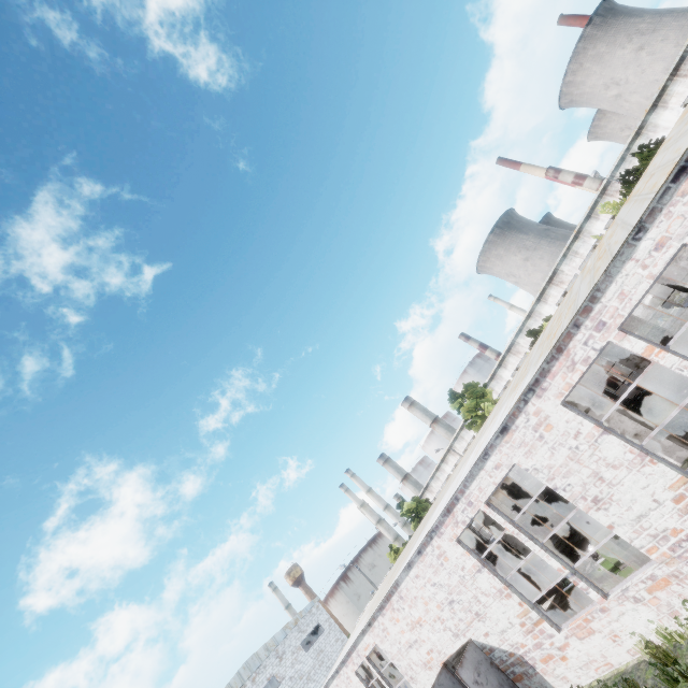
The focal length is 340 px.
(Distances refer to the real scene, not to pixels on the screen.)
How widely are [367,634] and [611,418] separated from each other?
13627 millimetres

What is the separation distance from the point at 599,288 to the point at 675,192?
1.81 metres

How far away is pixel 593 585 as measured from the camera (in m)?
8.31

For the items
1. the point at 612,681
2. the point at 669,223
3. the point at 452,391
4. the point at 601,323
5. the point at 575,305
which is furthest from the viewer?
the point at 452,391

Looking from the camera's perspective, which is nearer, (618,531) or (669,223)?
(669,223)

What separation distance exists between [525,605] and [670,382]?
10.2m

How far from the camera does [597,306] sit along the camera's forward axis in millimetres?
6785

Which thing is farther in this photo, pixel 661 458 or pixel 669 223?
pixel 661 458

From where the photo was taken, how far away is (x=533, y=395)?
7.99m

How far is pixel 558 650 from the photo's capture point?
9.24 metres

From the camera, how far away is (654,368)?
13.5 m

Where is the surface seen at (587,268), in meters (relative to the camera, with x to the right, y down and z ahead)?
(7.11, -2.21, 10.04)

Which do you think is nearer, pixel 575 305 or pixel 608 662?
pixel 575 305

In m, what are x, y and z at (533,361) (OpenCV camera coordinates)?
(5.22, 0.49, 9.47)

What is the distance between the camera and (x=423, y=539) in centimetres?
1119

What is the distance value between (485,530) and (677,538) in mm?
49463

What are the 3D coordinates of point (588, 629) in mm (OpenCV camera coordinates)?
(6082, 7098, 8555)

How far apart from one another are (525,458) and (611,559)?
369 centimetres

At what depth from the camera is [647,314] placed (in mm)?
32094

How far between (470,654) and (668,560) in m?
7.04

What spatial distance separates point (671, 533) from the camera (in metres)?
6.94

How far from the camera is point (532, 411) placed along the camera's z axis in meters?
8.09

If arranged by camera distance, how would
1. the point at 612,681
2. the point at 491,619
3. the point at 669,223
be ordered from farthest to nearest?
the point at 491,619 → the point at 612,681 → the point at 669,223
